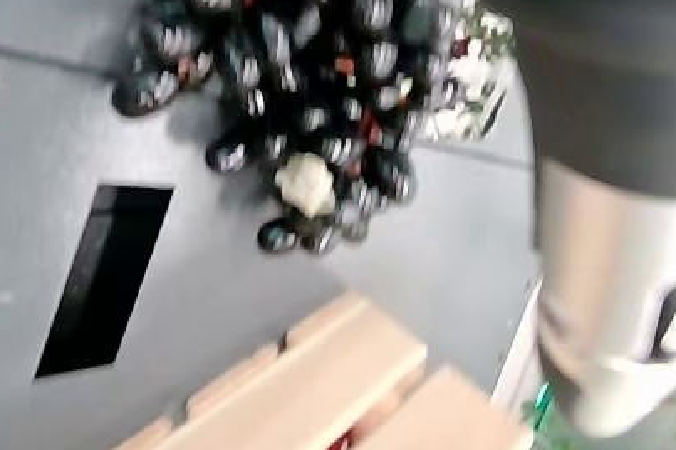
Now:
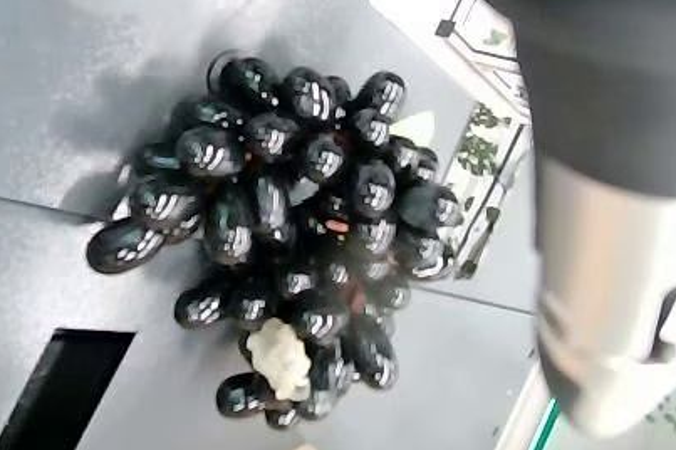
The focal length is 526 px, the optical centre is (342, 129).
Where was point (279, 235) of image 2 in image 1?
[291, 81]
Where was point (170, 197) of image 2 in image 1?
[177, 32]
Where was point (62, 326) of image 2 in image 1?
[105, 182]
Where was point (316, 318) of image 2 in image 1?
[334, 143]
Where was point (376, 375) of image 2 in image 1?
[397, 191]
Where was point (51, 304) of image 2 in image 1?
[90, 160]
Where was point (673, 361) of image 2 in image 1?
on the gripper
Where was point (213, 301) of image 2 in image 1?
[239, 149]
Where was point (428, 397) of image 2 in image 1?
[458, 252]
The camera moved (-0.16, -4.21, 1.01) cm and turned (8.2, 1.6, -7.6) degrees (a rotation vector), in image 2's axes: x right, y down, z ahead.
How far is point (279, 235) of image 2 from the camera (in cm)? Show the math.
In image 1: (291, 81)
Lens distortion: small
Without the rotation = (291, 81) rotated by (-8.2, -1.6, 7.6) degrees = (278, 149)
Parallax in y = 149 - 235 = -86 px
Pixels from centre = 149 - 129 = 20 px
Depth = (focal length × move down - pixels from centre × move ahead) / parallax = (526 × (-4.21) - 20 × 1.01) / (-86) = (-2214.46 - 20.2) / (-86) = -2234.66 / (-86) = 26.0 cm
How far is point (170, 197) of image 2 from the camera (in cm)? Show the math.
In image 1: (177, 32)
Lens distortion: small
Without the rotation = (177, 32) rotated by (-8.2, -1.6, 7.6) degrees = (173, 86)
Parallax in y = 86 - 197 = -111 px
Pixels from centre = 86 - 129 = -43 px
Depth = (focal length × move down - pixels from centre × move ahead) / parallax = (526 × (-4.21) - (-43) × 1.01) / (-111) = (-2214.46 - (-43.43)) / (-111) = -2171.03 / (-111) = 19.6 cm
